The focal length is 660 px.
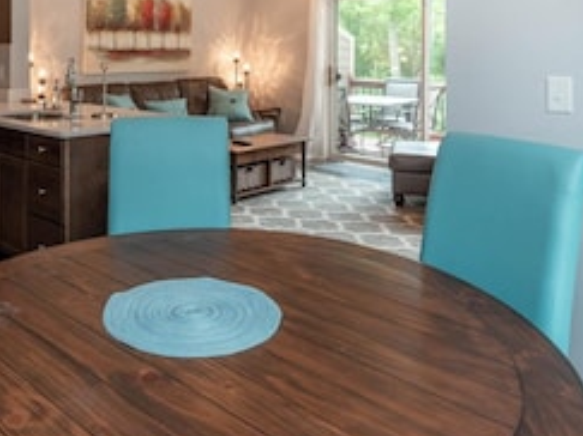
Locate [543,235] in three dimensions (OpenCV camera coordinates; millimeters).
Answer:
(585, 25, 1736)

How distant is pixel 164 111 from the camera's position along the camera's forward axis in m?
6.54

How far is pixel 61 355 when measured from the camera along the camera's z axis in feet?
3.93

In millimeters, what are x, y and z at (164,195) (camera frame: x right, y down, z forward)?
(-462, -86, 2357)

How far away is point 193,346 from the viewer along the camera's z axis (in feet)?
4.17

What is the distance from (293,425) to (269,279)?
2.11 feet

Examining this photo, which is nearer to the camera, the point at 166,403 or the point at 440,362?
the point at 166,403

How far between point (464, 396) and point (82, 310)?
0.75 meters

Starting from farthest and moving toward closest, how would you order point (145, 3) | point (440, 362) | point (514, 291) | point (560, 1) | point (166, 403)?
1. point (145, 3)
2. point (560, 1)
3. point (514, 291)
4. point (440, 362)
5. point (166, 403)

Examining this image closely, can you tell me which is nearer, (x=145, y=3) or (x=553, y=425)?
(x=553, y=425)

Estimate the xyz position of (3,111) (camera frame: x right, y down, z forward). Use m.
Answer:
(-2.01, -0.73, 4.34)

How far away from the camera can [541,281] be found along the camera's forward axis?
5.66 ft

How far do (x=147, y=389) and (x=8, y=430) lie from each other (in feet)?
0.74

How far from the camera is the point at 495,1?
2.39 m

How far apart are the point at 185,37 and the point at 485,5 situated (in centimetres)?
562

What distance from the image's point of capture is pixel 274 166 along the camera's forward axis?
6294 mm

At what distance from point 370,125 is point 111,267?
261 inches

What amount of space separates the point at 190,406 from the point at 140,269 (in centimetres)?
67

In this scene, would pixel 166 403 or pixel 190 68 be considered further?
pixel 190 68

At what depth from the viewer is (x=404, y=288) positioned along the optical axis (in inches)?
65.0

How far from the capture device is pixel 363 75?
788cm

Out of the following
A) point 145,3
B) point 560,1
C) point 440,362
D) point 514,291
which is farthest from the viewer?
point 145,3

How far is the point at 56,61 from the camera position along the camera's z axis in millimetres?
6203
